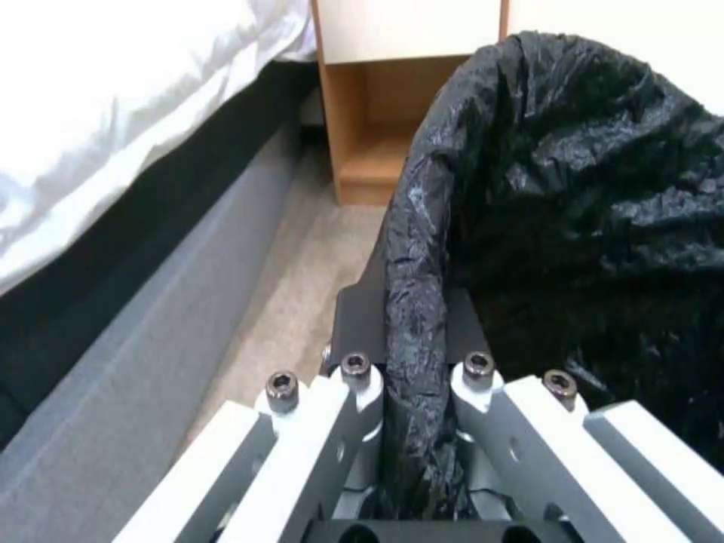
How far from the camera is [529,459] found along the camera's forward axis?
0.246ft

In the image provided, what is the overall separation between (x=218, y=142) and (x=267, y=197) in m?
0.238

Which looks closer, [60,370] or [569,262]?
[569,262]

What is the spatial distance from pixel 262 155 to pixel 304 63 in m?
0.265

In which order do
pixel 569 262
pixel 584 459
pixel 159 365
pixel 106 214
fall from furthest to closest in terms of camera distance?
pixel 159 365 → pixel 106 214 → pixel 569 262 → pixel 584 459

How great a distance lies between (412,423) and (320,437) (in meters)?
0.025

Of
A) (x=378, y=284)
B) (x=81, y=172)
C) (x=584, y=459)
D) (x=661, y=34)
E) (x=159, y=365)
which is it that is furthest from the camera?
(x=661, y=34)

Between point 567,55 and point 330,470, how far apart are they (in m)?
0.140

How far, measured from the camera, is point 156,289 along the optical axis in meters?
0.528

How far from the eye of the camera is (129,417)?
0.478m

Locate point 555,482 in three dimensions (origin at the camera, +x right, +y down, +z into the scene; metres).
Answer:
(0.036, 0.029, 0.068)

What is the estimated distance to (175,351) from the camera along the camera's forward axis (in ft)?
1.821

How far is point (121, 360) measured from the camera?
466 mm

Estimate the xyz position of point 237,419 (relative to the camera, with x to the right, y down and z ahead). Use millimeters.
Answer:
(-28, 25, 83)

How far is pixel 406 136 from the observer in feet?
3.432

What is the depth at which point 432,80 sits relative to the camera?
1052mm

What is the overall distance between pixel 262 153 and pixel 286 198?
179 mm

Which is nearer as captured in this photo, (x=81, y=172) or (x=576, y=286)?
(x=576, y=286)

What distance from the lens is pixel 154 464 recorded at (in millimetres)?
519

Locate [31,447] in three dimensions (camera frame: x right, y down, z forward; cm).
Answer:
(-34.4, 13.5, 38.0)

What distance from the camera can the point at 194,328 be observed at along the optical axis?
597 millimetres

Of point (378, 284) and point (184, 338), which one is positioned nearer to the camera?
point (378, 284)

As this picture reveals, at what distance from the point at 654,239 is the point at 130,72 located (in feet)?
1.601
